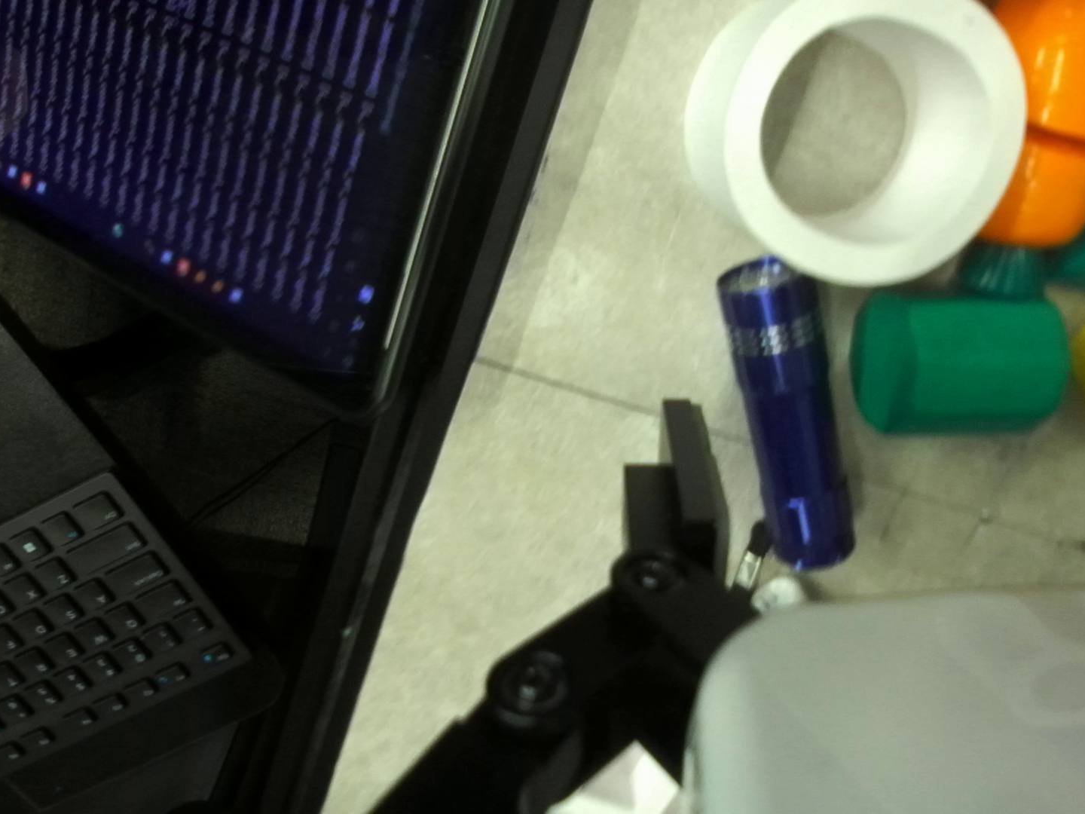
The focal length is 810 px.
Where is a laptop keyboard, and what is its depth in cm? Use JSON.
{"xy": [25, 632], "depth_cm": 42.6}
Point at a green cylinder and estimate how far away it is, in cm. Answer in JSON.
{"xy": [959, 365], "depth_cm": 19.6}
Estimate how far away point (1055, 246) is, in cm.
21.3
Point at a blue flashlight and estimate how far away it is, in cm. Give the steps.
Location: (796, 430)
Edges: (760, 258), (824, 567)
Apparent size = √((824 - 760)² + (567 - 258)²) = 316 px
True size ≈ 9.0 cm
Depth = focal length · true size / apparent size = 810 · 9.0 / 316 = 23.1 cm
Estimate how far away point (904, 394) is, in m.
0.20
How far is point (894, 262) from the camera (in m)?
0.18
